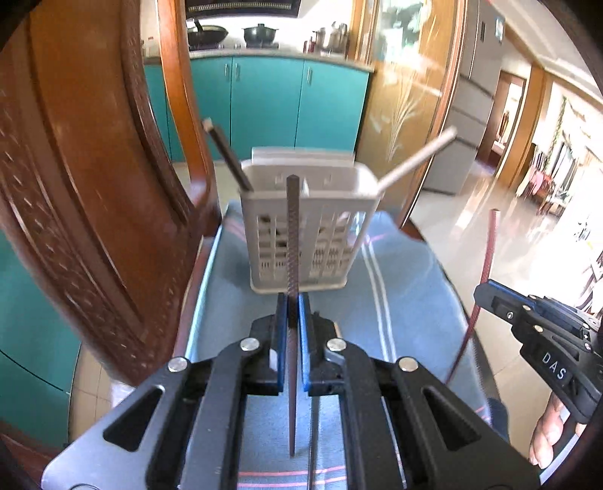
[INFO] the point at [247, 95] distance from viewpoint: 1.15 metres.
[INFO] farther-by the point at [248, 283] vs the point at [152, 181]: 0.13 metres.
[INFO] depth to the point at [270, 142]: 1.39 metres.
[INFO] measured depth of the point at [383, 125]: 1.11 metres.
